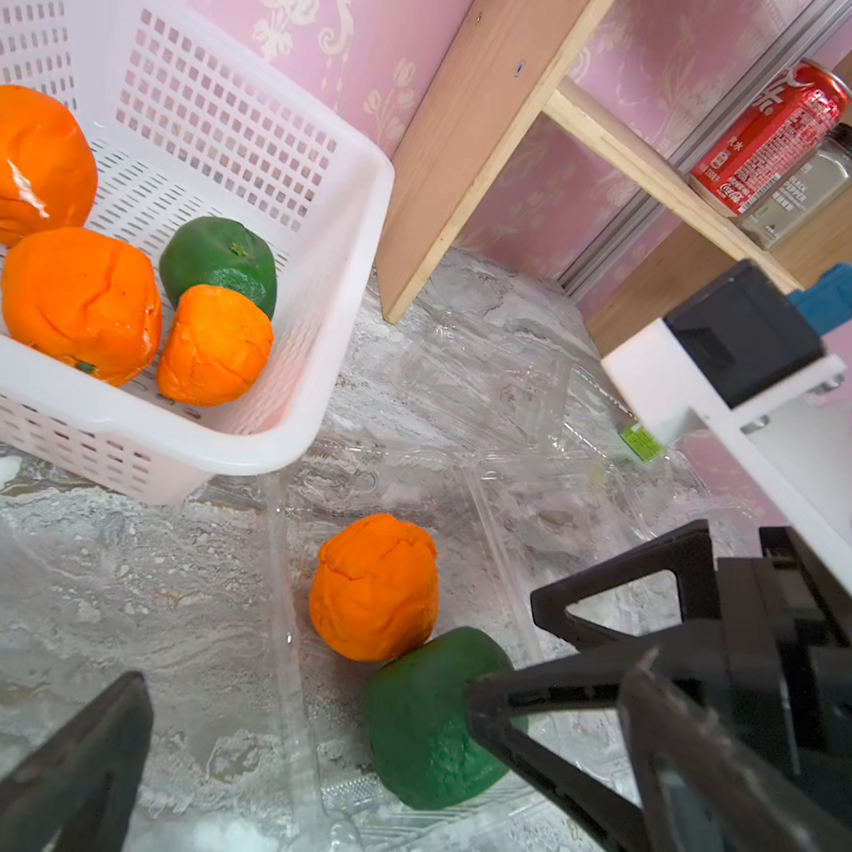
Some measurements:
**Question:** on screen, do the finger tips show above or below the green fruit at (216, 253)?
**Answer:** below

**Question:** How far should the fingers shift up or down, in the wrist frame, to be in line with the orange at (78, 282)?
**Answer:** up: 4.3 cm

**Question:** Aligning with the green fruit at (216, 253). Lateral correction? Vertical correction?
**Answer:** left: 10.2 cm, up: 4.2 cm

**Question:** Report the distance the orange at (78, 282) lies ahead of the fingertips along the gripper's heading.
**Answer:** about 15.2 cm

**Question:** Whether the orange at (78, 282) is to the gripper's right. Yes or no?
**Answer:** no

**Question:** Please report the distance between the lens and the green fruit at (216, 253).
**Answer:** about 28.5 cm

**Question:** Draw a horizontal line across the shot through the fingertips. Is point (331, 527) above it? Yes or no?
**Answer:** yes

